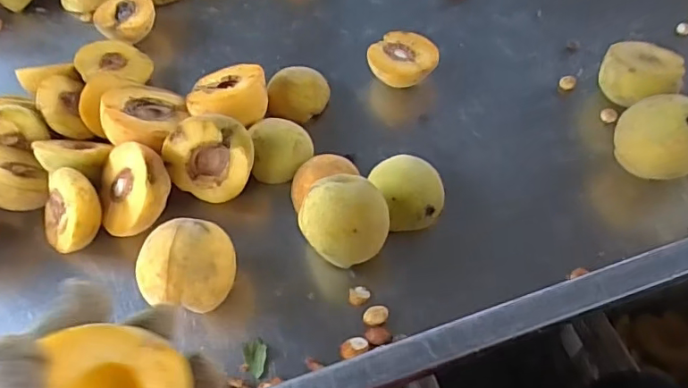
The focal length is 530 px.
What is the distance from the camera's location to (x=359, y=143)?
48.5 cm

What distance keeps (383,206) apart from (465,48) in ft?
0.841

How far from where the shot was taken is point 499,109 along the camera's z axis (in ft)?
1.640

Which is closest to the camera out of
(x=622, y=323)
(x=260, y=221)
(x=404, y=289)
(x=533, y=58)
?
(x=404, y=289)

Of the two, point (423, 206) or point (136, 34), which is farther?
point (136, 34)

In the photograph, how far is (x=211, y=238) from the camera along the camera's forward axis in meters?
0.360

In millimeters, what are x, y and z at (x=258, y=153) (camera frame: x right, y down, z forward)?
(-73, -35, 453)

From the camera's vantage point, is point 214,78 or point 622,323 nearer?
point 214,78

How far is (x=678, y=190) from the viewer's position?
427mm

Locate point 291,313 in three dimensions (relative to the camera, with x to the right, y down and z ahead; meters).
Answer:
(-0.038, 0.087, 0.387)

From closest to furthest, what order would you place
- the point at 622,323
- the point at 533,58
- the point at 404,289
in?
the point at 404,289
the point at 533,58
the point at 622,323

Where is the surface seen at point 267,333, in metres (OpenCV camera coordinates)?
(-0.055, 0.100, 0.379)

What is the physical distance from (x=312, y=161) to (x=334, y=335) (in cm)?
14.3

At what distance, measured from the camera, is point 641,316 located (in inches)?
24.94

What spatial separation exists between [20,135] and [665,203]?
547mm

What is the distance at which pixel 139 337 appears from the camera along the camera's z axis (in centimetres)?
22.7

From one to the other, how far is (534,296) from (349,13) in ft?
1.319

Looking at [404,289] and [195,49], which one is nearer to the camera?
[404,289]

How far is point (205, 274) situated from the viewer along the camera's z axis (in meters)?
0.350

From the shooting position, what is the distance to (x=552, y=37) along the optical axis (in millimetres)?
554

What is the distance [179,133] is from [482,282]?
26.4cm

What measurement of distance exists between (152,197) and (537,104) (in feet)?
1.161

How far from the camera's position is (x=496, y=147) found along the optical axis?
468 mm
